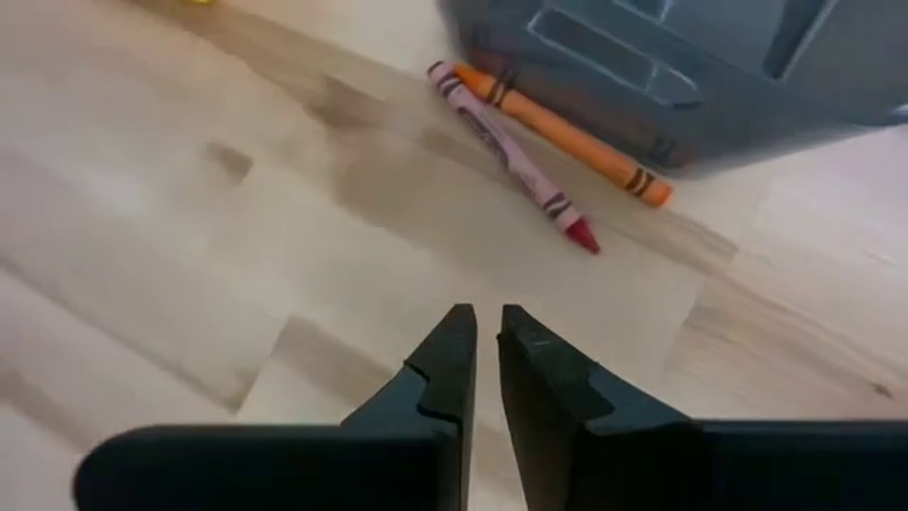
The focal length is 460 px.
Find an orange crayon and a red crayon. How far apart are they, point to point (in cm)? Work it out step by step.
Orange crayon: at (613, 163), depth ≈ 16.8 cm
Red crayon: at (549, 198), depth ≈ 17.2 cm
Offset in the image plane ≈ 2.6 cm
Depth offset = 17.2 - 16.8 = 0.4 cm
Distance = sqrt(offset in the image plane^2 + depth offset^2) = sqrt(2.6^2 + 0.4^2) = 2.6 cm
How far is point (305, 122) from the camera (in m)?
0.18
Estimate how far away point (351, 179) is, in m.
0.18
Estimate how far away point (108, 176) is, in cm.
18.9
